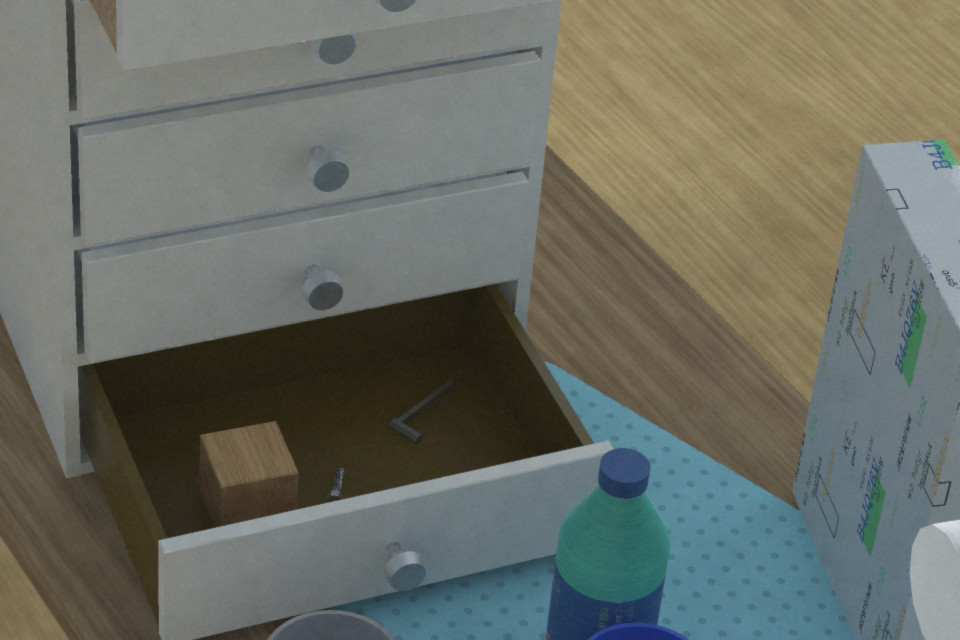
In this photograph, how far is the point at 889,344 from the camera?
165.3 cm

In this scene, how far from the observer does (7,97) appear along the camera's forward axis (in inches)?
69.30

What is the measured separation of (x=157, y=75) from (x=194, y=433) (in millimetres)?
318

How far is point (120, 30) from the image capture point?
4.866 ft

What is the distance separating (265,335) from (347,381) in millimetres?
77

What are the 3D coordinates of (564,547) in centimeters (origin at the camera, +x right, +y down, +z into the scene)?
(5.1, 13.7, 160.6)

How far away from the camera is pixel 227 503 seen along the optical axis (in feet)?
5.727

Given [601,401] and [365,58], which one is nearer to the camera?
[365,58]

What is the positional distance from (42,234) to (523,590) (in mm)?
393

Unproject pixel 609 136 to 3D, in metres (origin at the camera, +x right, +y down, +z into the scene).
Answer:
(0.157, -0.223, 3.241)

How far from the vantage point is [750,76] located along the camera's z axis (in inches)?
132.35

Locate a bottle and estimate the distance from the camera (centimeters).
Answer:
(609, 554), 158.9 centimeters

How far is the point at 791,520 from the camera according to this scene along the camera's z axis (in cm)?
184.4

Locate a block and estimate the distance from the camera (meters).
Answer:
[247, 474], 1.744 meters

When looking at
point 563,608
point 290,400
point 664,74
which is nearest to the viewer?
point 563,608

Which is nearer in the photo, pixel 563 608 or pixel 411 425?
pixel 563 608

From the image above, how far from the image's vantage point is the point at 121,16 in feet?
4.838

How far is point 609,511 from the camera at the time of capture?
1584 mm

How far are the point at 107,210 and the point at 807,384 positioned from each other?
137.8cm
